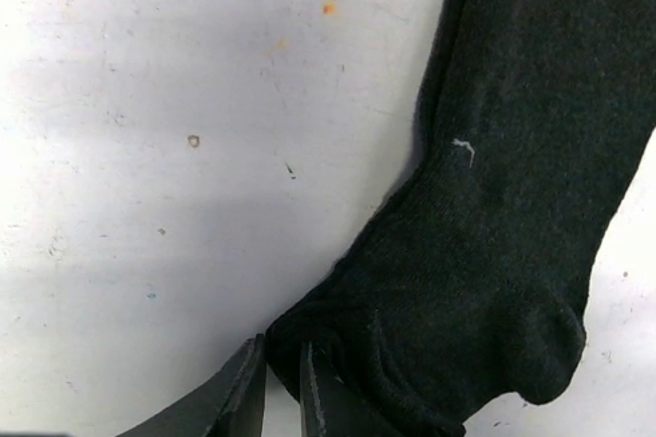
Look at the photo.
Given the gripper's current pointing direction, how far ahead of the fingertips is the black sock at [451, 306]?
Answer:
1.9 centimeters
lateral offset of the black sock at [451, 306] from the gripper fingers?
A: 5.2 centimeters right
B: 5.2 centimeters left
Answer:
A
